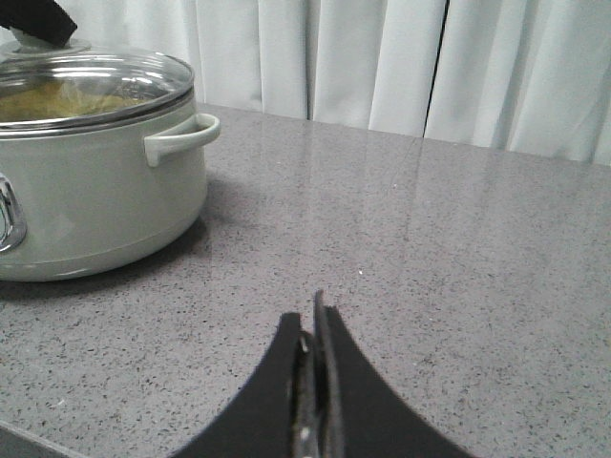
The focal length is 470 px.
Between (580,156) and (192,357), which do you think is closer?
(192,357)

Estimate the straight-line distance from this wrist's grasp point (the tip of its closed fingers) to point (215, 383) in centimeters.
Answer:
21.5

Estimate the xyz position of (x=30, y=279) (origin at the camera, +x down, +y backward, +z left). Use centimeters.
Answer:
(4.7, -36.7, 21.1)

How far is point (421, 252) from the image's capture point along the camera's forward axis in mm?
455

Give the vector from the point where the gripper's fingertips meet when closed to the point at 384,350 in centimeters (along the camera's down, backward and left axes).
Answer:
(6.4, -22.3, -5.6)

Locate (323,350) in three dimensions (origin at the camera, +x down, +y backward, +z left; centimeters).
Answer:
(2.6, -9.2, -0.4)

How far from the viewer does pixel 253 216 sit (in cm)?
50.3

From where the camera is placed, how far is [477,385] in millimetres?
316

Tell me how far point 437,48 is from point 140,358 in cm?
59.1

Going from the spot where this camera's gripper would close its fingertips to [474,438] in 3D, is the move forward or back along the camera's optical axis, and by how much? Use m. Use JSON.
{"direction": "forward", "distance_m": 0.165}

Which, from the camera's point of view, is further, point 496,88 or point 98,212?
point 496,88

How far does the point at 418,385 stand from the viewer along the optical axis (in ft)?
1.03

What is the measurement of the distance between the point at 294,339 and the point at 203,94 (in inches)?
32.69

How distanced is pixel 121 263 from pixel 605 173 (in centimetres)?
63.0

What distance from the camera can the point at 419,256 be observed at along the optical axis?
0.45 m

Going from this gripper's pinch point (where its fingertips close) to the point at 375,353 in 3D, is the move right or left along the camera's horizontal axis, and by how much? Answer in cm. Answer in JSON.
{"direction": "right", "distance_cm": 4.9}

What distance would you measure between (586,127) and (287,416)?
73.4 centimetres

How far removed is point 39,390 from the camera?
0.30m

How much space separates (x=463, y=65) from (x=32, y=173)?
582 millimetres

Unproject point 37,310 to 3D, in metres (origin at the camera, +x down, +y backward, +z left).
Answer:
(0.070, -0.361, 0.202)

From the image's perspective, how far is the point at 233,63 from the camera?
2.682ft

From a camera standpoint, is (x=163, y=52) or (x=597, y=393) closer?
(x=597, y=393)

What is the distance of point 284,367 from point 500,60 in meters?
0.69

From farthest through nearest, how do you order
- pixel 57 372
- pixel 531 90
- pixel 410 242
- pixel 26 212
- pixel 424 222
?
pixel 531 90, pixel 424 222, pixel 410 242, pixel 26 212, pixel 57 372

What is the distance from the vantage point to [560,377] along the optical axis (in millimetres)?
326

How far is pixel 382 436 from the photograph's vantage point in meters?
0.07

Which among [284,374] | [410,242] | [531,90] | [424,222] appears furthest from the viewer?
[531,90]
